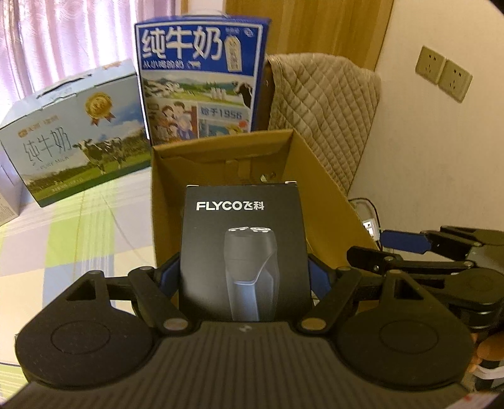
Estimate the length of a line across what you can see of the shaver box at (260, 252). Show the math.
True size: about 7.3 cm
Edges: (180, 254), (306, 251)
Size in the image = sqrt((306 - 180)^2 + (254 - 251)^2) = 126 px
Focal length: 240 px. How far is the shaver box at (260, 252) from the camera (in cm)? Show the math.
Depth = focal length * true size / size in the image = 240 * 7.3 / 126 = 13.9 cm
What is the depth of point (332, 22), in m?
0.428
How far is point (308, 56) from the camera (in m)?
0.457
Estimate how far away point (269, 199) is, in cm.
14.8
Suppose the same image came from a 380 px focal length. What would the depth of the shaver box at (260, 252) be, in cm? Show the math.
Depth = focal length * true size / size in the image = 380 * 7.3 / 126 = 22.0 cm
